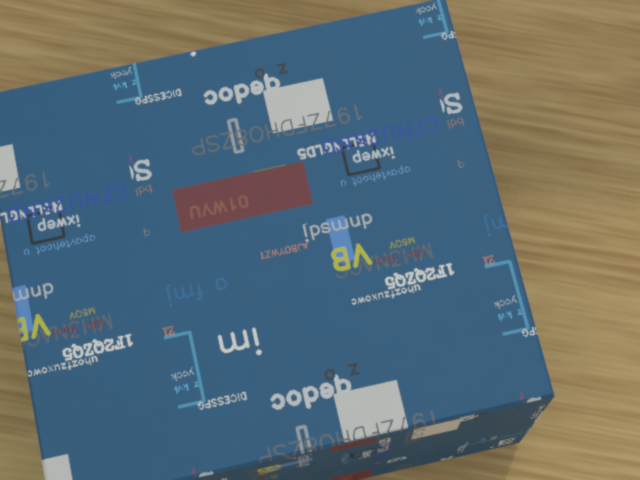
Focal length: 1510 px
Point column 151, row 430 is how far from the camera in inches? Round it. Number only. 15
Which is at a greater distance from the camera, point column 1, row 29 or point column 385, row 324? point column 1, row 29
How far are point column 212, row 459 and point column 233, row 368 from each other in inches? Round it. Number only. 1
